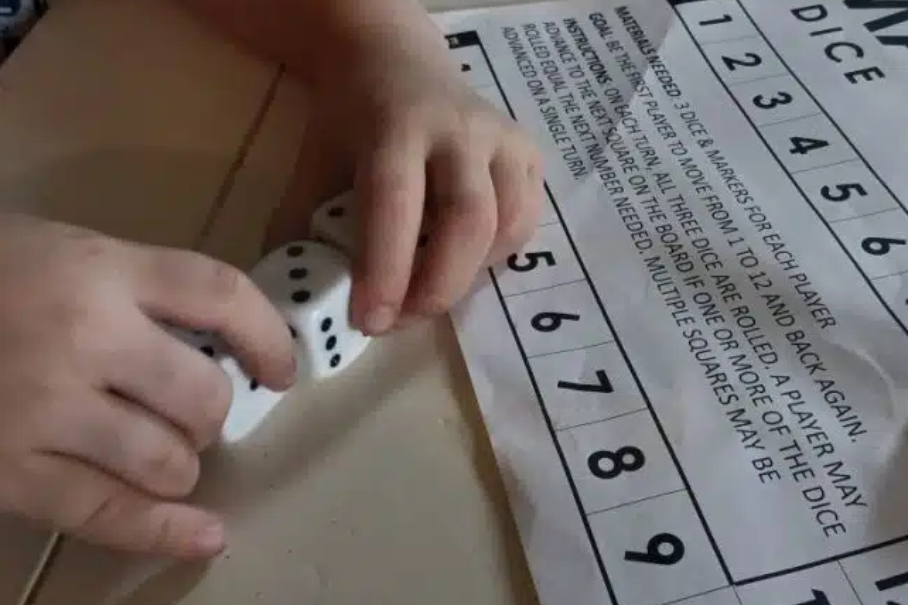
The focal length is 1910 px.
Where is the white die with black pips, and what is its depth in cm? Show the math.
Location: (313, 304)
Endpoints: (289, 243), (340, 372)
Apparent size = √((340 - 289)² + (372 - 243)²) = 139 px
True size ≈ 2.4 cm
Depth = focal length × true size / apparent size = 1910 × 2.4 / 139 = 33.0 cm
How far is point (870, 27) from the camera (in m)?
0.428
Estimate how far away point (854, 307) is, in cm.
34.9
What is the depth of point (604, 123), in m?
0.396
